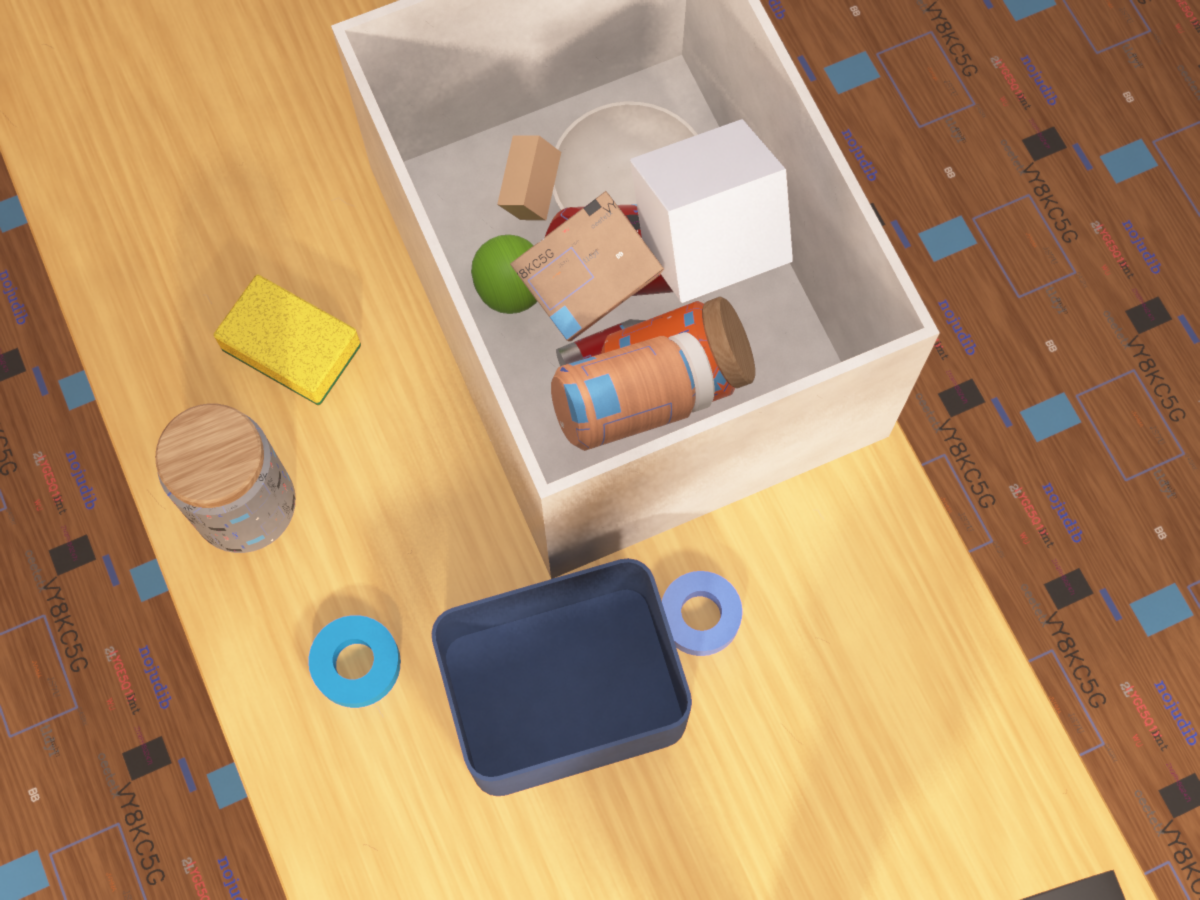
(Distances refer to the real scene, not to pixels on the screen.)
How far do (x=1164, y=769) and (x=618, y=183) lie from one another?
1.25 meters

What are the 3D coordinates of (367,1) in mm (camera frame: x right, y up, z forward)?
(-209, 403, 1501)

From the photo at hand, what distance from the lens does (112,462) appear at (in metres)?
2.35

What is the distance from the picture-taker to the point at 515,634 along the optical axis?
1313 mm

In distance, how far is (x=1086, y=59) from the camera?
2.55 meters

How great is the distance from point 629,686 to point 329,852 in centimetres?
26.0

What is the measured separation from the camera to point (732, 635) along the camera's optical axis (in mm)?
1296

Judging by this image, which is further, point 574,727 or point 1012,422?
point 1012,422

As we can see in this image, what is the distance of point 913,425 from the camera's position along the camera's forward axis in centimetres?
236.4

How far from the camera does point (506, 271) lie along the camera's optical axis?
4.411 ft

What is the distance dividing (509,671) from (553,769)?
0.11m

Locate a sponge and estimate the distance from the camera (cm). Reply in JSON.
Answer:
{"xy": [287, 339], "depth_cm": 136.1}

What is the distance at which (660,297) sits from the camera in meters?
1.41

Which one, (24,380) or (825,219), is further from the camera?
(24,380)

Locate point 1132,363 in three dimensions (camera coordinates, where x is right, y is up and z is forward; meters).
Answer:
(0.762, 0.124, 2.392)

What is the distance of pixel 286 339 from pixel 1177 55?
1725 mm

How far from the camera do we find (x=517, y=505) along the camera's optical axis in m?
1.35
